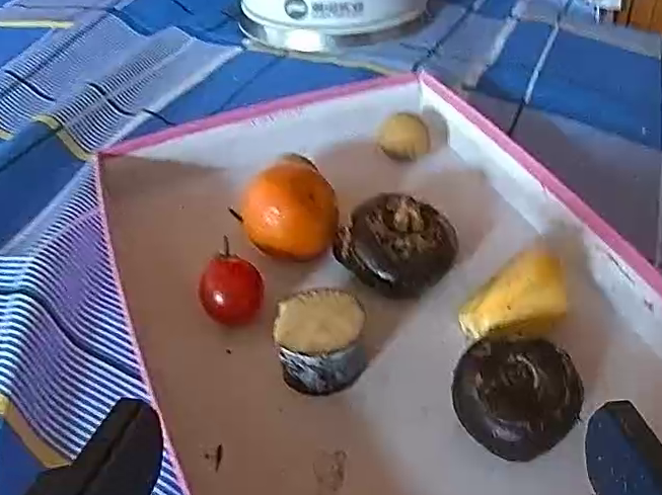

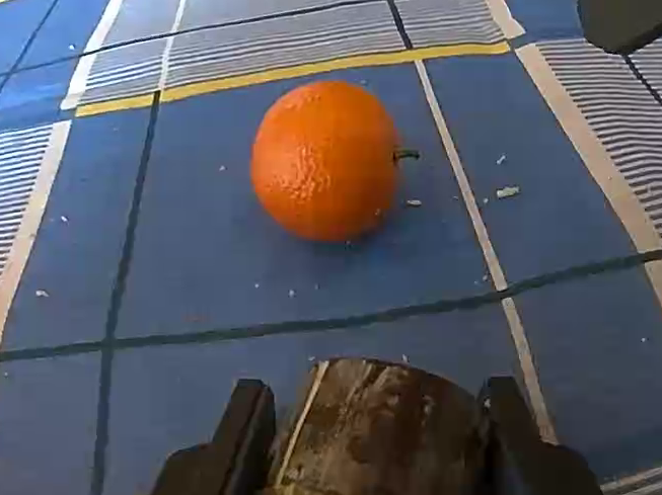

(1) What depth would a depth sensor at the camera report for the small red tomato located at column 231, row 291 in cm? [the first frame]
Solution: 22.9
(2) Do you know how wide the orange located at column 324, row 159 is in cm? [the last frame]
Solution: 3.5
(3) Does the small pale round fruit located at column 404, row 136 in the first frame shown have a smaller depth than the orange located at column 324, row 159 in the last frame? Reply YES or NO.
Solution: NO.
